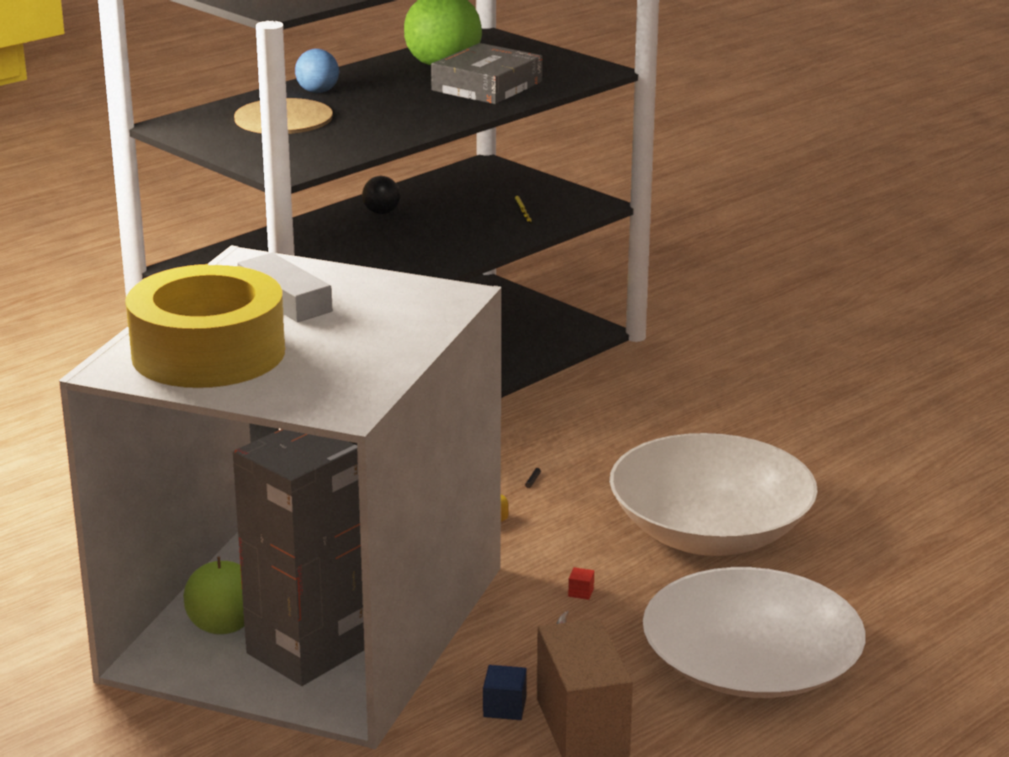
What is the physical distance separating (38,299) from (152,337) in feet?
2.768

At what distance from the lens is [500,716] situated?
148.3cm

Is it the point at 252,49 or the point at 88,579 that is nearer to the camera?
the point at 88,579

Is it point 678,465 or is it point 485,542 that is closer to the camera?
point 485,542

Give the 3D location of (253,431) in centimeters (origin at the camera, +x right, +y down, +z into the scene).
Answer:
(-24.6, 5.2, 188.8)

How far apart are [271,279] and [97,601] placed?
0.950 ft

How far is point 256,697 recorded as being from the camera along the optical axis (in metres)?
1.499

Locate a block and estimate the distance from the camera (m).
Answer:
[504,692], 1.472 m

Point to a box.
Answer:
(583, 690)

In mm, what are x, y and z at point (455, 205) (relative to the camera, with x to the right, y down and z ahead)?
(-52, -182, 2029)

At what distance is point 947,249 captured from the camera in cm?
232.2

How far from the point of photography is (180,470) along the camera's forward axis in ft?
5.238

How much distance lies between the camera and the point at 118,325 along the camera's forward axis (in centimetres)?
212.1

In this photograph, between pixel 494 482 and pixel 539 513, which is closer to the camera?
pixel 494 482

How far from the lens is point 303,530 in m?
1.455

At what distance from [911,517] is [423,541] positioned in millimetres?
517

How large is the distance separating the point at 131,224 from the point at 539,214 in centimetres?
42.8

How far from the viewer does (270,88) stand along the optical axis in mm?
1609

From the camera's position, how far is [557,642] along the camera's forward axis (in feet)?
4.783
